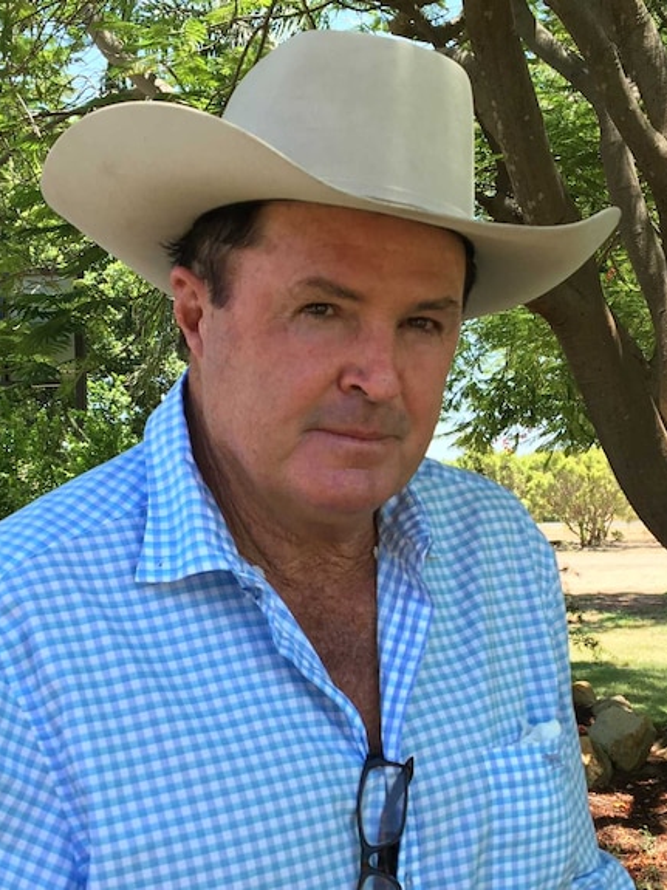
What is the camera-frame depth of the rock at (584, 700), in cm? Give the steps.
Opposite edges: (584, 680), (585, 726)
True size across the view: about 31.2 cm
Size in pixels = sqrt((585 - 584)^2 + (726 - 680)^2) = 46 px
Focal length: about 1260 px
Distance from the camera = focal length * true size / size in pixels = 1260 * 31.2 / 46 = 854.6 cm
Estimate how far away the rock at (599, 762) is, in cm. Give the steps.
Opposite edges: (587, 734), (598, 790)
True size across the view: about 30.1 cm
Size in pixels = sqrt((598 - 587)^2 + (790 - 734)^2) = 57 px
Distance from the camera = focal length * true size / size in pixels = 1260 * 30.1 / 57 = 665.4 cm
